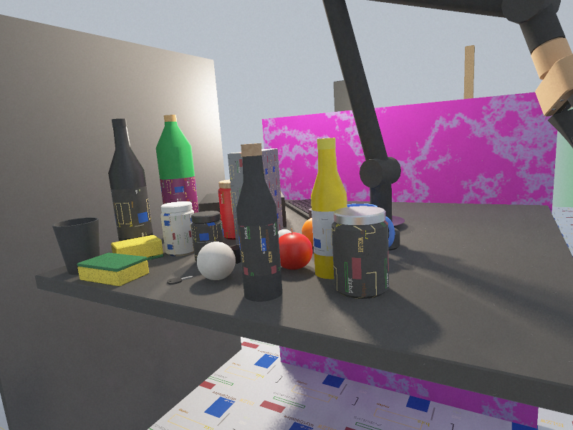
1. As seen in the photo, which lies farther from the camera: the sponge seen at (x=140, y=247) or the bottle seen at (x=324, y=206)?
the sponge
2. Is the cup seen at (x=77, y=241) less than 50 centimeters away from where the picture was taken?
no
3. Is the jar seen at (x=205, y=229) in excess of 60 centimeters from the lens?
yes
4. closer to camera: the point at (x=342, y=249) or the point at (x=138, y=261)?
the point at (x=342, y=249)
5. Work out how far the cup seen at (x=77, y=241) is from the bottle seen at (x=324, y=206). Round it.
48 centimeters
